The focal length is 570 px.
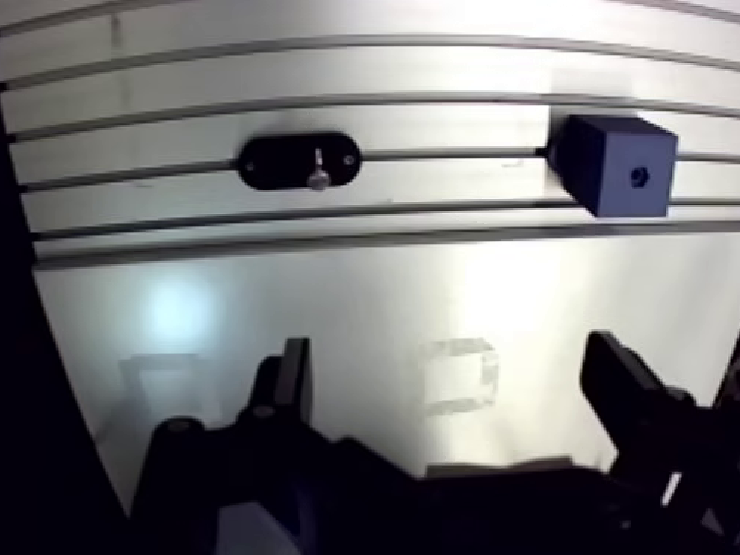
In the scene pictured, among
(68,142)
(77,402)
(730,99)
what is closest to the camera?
(68,142)

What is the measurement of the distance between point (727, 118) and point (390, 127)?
0.356 m

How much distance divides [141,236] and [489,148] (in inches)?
12.85

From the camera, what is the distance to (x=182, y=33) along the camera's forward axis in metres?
0.411

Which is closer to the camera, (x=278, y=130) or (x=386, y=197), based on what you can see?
(x=278, y=130)

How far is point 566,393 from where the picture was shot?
611 mm

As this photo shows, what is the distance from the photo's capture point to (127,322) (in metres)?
0.518

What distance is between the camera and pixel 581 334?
576mm

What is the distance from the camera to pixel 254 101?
44.6 centimetres

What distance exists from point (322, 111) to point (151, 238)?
0.638 ft

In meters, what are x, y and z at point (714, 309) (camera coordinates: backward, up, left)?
(-0.583, -0.036, -0.409)

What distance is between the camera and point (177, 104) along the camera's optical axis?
439 millimetres

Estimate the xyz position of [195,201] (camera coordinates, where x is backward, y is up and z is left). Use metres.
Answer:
(-0.480, 0.067, 0.153)

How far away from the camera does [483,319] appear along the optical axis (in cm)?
55.4

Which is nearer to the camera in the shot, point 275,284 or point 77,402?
point 275,284

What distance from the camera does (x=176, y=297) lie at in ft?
1.672

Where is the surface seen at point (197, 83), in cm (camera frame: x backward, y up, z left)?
(-43.3, 16.1, 14.1)

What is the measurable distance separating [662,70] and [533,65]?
0.447 ft

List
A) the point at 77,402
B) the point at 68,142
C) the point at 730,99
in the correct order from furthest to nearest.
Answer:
the point at 77,402 → the point at 730,99 → the point at 68,142

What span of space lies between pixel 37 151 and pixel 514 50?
430mm

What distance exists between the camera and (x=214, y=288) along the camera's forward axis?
0.510m

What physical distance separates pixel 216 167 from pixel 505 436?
435mm

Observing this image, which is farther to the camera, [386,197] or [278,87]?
[386,197]
